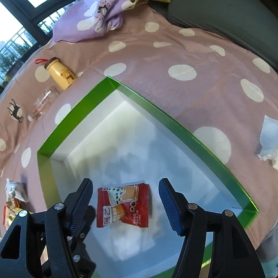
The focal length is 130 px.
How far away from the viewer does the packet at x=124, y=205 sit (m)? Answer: About 0.162 metres
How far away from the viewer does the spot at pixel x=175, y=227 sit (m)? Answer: About 0.068 metres
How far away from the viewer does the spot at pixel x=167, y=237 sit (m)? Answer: About 0.139 metres
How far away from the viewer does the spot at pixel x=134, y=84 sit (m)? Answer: About 0.290 metres
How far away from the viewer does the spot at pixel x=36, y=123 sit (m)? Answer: About 0.388 metres
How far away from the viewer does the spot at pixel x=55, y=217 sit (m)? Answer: About 0.054 metres
